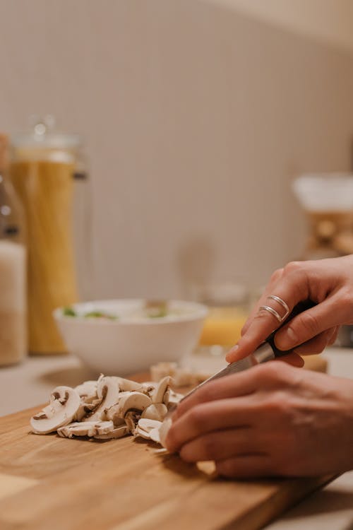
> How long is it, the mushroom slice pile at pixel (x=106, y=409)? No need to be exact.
14 centimetres
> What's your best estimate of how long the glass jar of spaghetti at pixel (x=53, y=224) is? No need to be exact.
29 centimetres
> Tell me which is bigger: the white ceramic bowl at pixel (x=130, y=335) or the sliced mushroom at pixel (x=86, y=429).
the white ceramic bowl
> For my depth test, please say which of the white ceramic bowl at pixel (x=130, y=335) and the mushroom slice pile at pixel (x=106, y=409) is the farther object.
the white ceramic bowl
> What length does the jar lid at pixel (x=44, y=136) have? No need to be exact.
8 centimetres
